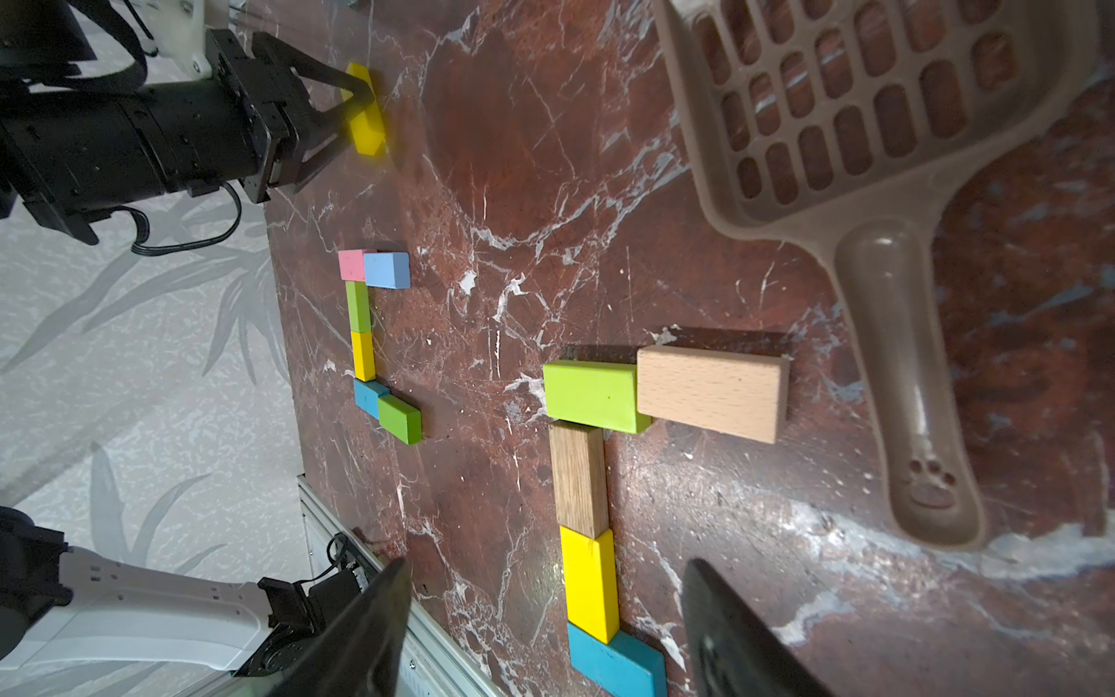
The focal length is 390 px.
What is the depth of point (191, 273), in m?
0.623
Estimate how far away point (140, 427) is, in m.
0.600
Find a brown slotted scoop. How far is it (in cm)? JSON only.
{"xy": [845, 107], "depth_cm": 13.1}
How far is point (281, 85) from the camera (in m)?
0.264
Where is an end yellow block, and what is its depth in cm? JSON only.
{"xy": [586, 555], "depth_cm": 22.8}
